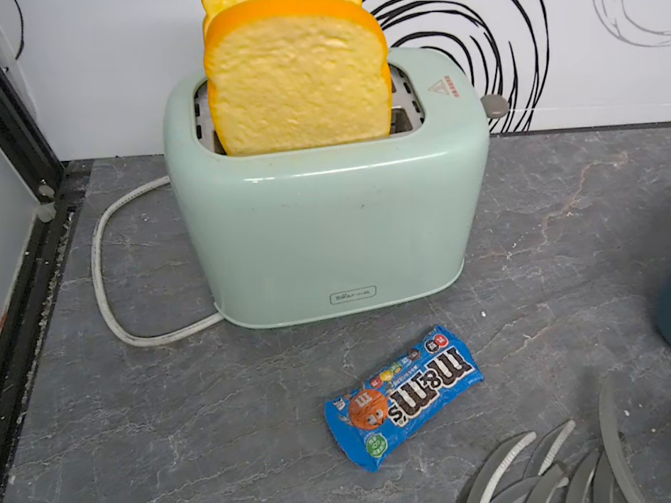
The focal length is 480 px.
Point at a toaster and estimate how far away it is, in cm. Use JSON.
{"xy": [322, 230], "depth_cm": 32.7}
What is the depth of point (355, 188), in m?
0.308
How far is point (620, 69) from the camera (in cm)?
59.1
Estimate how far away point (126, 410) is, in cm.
36.8
